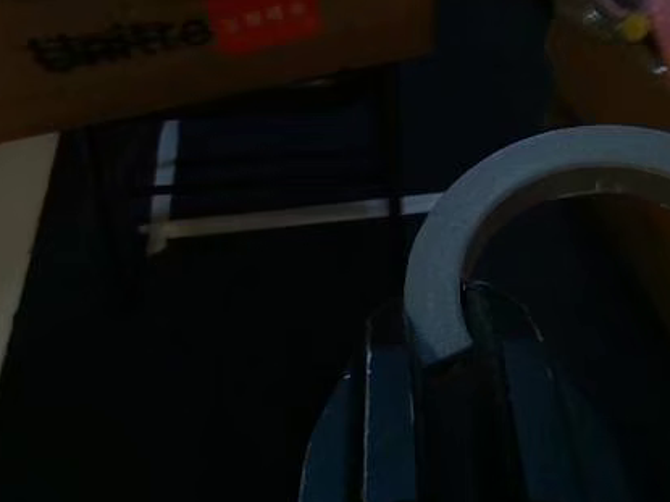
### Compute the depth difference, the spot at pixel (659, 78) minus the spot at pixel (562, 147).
My estimate is 612 millimeters.

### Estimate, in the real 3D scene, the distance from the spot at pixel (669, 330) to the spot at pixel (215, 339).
roughly 611 millimeters

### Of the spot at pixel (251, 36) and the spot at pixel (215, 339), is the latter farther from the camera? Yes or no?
Yes

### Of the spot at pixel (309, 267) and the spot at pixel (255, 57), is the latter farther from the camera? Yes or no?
No

